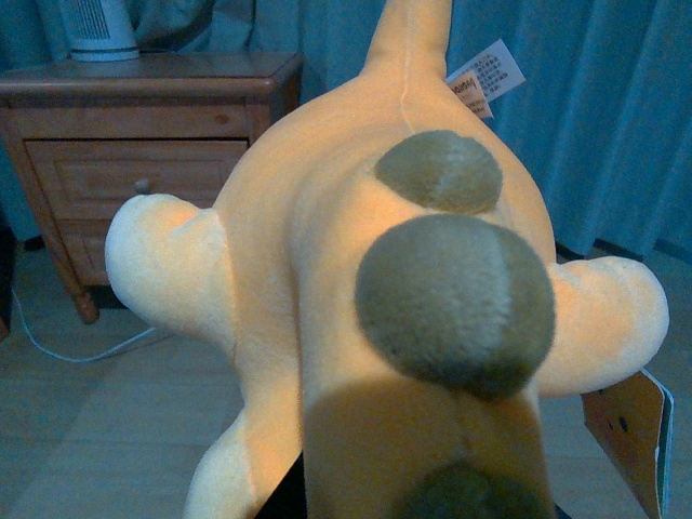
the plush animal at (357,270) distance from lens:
0.07 m
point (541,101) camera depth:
1.02 m
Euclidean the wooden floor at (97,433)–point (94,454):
0.04 m
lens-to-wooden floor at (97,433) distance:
0.71 m
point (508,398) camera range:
0.06 m
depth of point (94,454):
0.68 m
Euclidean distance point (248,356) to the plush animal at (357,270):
0.06 m
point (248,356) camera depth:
0.12 m
